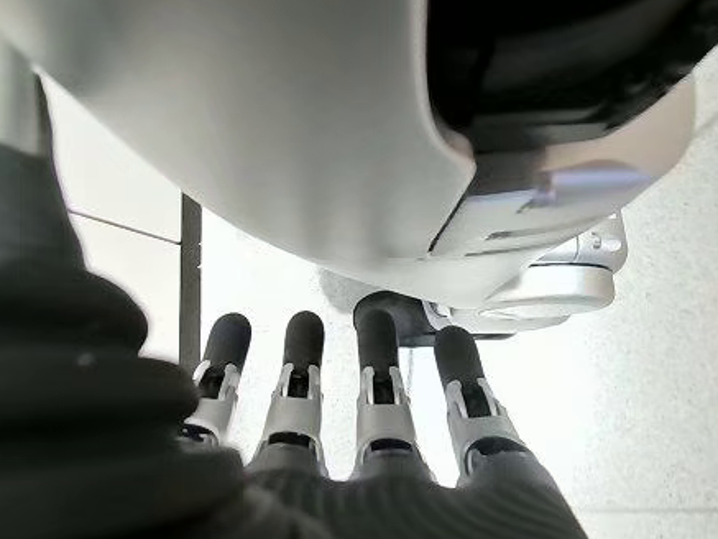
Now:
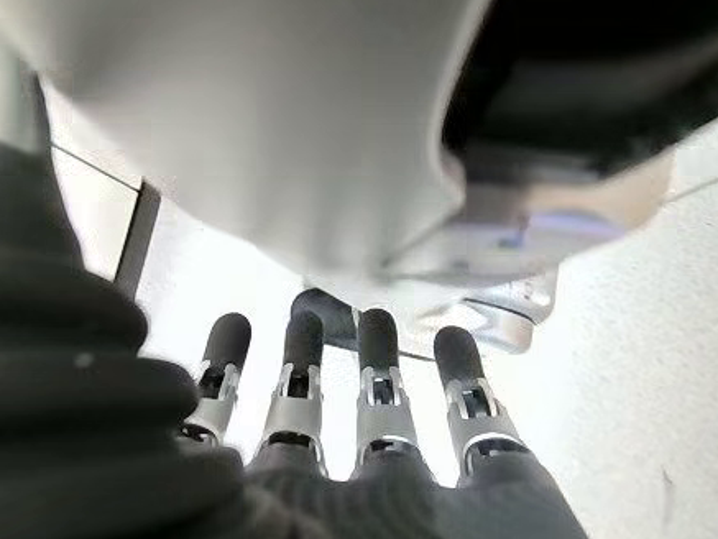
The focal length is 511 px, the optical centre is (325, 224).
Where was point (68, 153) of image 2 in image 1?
[109, 225]
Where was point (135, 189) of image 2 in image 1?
[175, 244]
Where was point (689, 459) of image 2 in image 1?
out of view
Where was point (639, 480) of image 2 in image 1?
out of view
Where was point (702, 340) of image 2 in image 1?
out of view
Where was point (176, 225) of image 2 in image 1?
[221, 268]
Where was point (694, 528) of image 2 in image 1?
out of view
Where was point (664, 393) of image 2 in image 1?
out of view
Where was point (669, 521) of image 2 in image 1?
out of view
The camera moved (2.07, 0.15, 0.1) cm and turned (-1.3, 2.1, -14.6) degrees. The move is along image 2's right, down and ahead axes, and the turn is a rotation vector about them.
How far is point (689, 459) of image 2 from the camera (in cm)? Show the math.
Same point in image 1: out of view, so can't triangulate
Estimated depth ≈ 53.2 cm
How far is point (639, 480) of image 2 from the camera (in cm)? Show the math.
Same point in image 1: out of view, so can't triangulate
Estimated depth ≈ 52.9 cm
